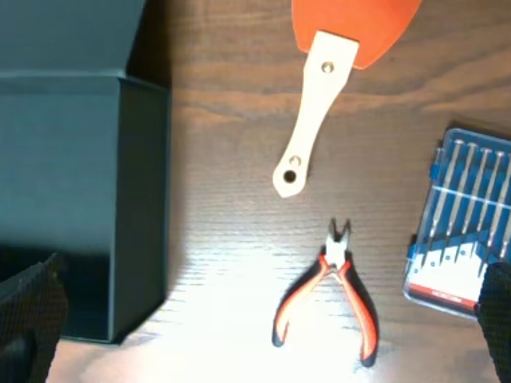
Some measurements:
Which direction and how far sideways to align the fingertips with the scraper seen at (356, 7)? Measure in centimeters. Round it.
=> right 7 centimeters
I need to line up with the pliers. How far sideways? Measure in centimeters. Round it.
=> right 5 centimeters
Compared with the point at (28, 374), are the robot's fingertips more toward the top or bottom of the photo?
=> top
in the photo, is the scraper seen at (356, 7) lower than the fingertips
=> no
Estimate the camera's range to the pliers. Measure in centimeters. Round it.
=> approximately 34 centimeters
